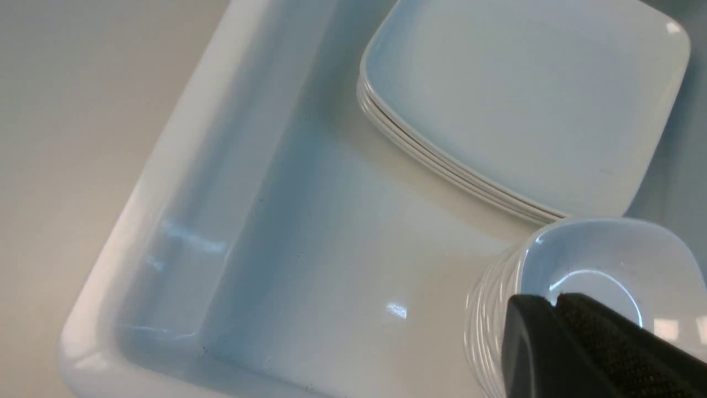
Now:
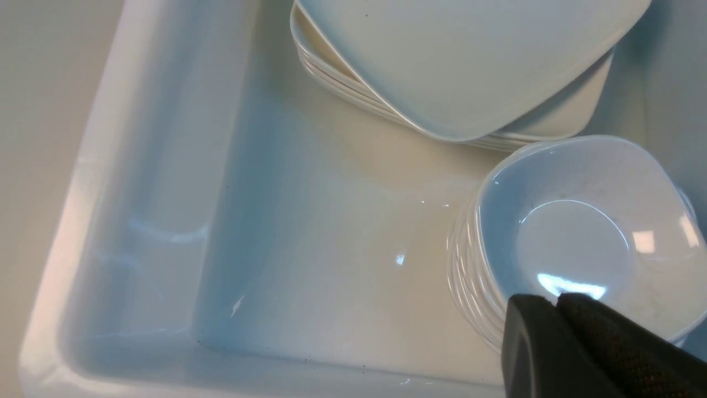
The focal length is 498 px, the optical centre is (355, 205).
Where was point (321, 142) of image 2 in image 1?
[357, 174]
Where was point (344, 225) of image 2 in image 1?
[366, 260]
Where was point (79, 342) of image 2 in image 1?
[119, 330]
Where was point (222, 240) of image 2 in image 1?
[245, 250]
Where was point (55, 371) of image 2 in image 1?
[93, 354]
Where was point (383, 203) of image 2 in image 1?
[406, 246]
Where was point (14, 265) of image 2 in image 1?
[28, 233]
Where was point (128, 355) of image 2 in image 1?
[153, 351]
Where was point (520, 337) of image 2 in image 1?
on the gripper
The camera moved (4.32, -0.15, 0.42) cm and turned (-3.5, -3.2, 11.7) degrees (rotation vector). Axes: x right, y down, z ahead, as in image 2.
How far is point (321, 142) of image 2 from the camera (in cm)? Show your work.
Same point in image 1: (357, 174)
Lens distortion: small
With the camera's turn undone = (357, 174) rotated by (3.5, 3.2, -11.7) degrees = (375, 141)
Parallax in x = 375 - 321 = 54 px
Pixels from centre = 375 - 355 = 20 px
Depth = (focal length * move right - pixels from centre * move ahead) / parallax = (498 * 4.32 - 20 * 0.42) / 54 = (2151.36 - 8.4) / 54 = 2142.96 / 54 = 39.7 cm
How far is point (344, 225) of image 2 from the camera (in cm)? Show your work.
Same point in image 1: (366, 260)
Lens distortion: small
With the camera's turn undone = (366, 260) rotated by (3.5, 3.2, -11.7) degrees = (401, 224)
Parallax in x = 401 - 344 = 57 px
Pixels from centre = 401 - 355 = 46 px
Depth = (focal length * move right - pixels from centre * move ahead) / parallax = (498 * 4.32 - 46 * 0.42) / 57 = (2151.36 - 19.32) / 57 = 2132.04 / 57 = 37.4 cm
